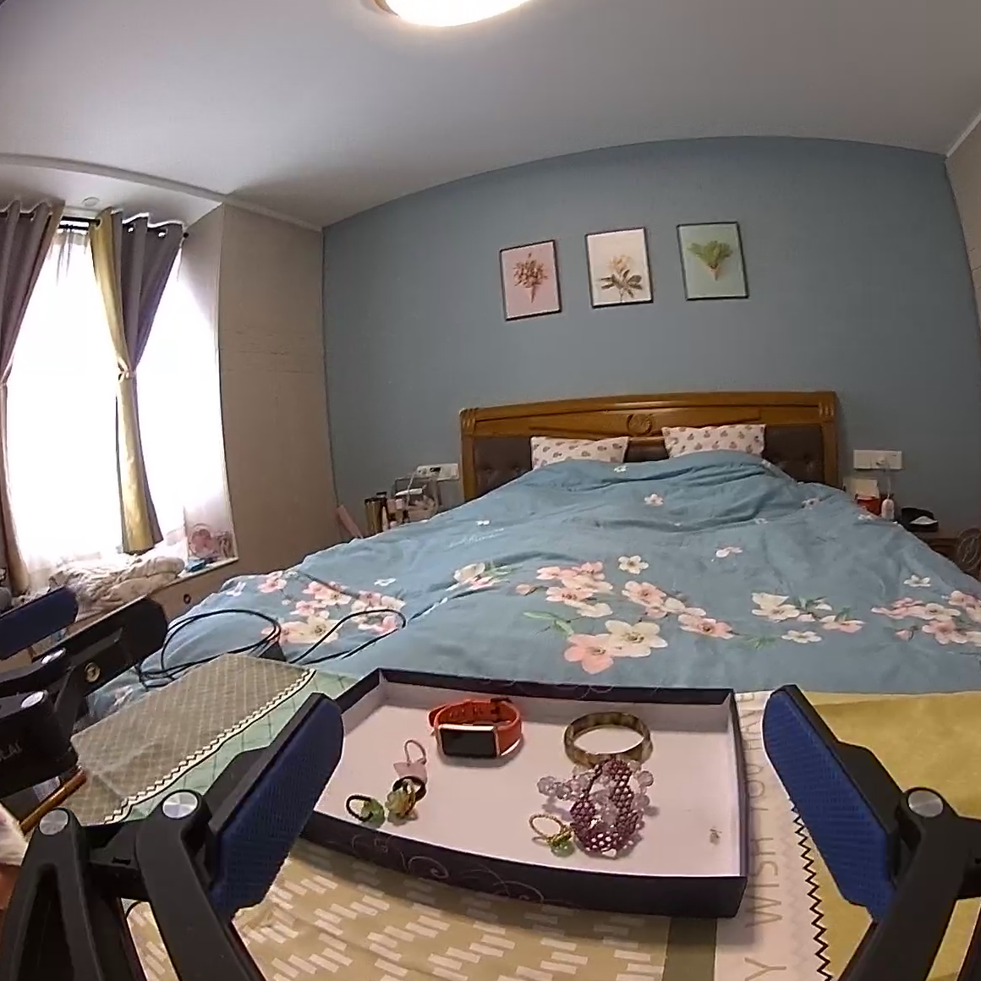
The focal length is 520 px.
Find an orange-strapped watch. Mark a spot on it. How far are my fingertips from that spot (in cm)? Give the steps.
Where the fingertips would meet: pixel (553, 696), depth ≈ 12.9 cm
Orange-strapped watch: pixel (469, 728), depth ≈ 34.1 cm
Forward = object depth - fingertip depth = 34.1 - 12.9 = 21.2 cm
Right of the fingertips ≈ -5.6 cm
Down from the fingertips ≈ 8.4 cm
Distance = sqrt(forward^2 + right^2 + down^2) = sqrt(21.2^2 + (-5.6)^2 + 8.4^2) = 23.5 cm
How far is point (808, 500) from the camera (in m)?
1.711
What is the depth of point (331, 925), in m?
0.194
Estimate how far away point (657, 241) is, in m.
2.120
